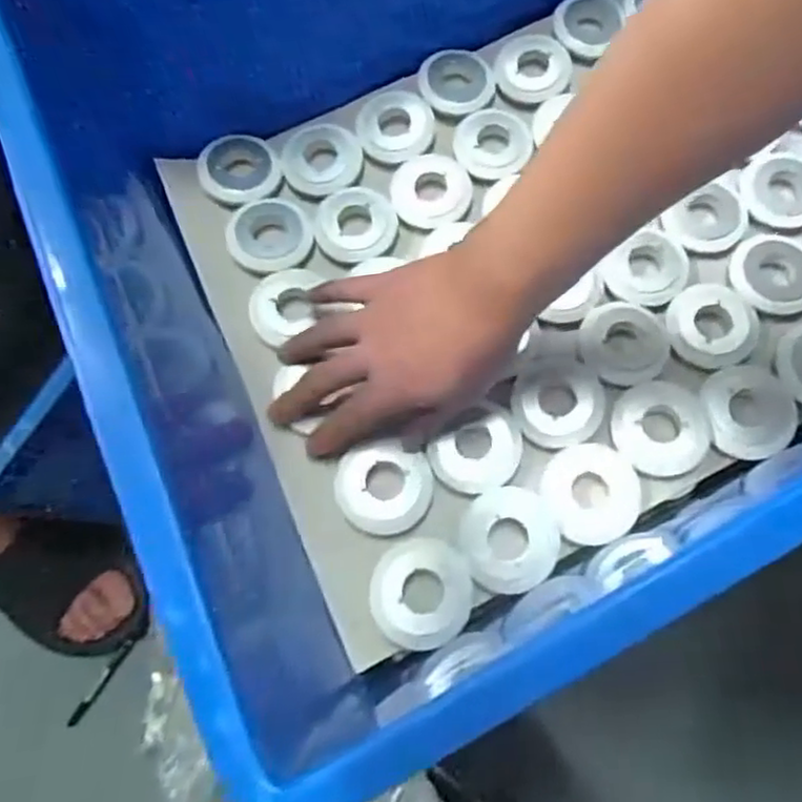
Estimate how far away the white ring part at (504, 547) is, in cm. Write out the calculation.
Endpoints: (510, 485), (510, 595)
Real span ≈ 6.4 cm
Apparent span = 595 − 485 = 110 px
Focal length ≈ 710 px
Distance from the camera = focal length × real span ÷ apparent span = 710 × 6.4 ÷ 110 = 41.3 cm
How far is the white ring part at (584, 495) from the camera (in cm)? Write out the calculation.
Endpoints: (590, 443), (590, 547)
Real span ≈ 6.2 cm
Apparent span = 547 − 443 = 104 px
Distance from the camera = focal length × real span ÷ apparent span = 710 × 6.2 ÷ 104 = 42.3 cm
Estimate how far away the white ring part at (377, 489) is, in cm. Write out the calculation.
Endpoints: (333, 489), (433, 489)
Real span ≈ 5.9 cm
Apparent span = 433 − 333 = 100 px
Distance from the camera = focal length × real span ÷ apparent span = 710 × 5.9 ÷ 100 = 41.9 cm
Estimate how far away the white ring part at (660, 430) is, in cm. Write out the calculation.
Endpoints: (609, 430), (710, 430)
Real span ≈ 6.1 cm
Apparent span = 710 − 609 = 101 px
Distance from the camera = focal length × real span ÷ apparent span = 710 × 6.1 ÷ 101 = 42.9 cm
